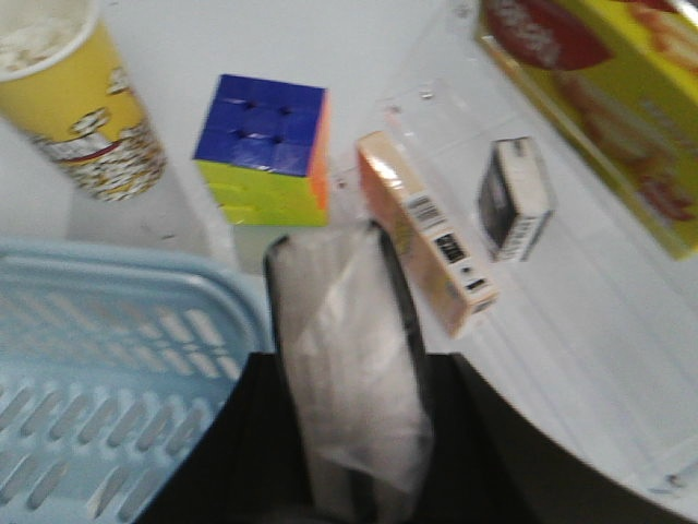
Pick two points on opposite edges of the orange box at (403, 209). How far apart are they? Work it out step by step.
True size ≈ 15.4 cm
Edge pixels: (358, 143), (473, 312)
Size in the image = √((473 - 358)² + (312 - 143)²) = 204 px
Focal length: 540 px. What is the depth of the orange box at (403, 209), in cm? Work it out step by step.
Depth = focal length · true size / size in the image = 540 · 15.4 / 204 = 40.8 cm
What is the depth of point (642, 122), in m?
0.276
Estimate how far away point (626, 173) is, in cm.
30.4
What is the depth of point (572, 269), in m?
0.460
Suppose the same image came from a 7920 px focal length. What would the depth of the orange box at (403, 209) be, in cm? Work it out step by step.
Depth = focal length · true size / size in the image = 7920 · 15.4 / 204 = 597.9 cm
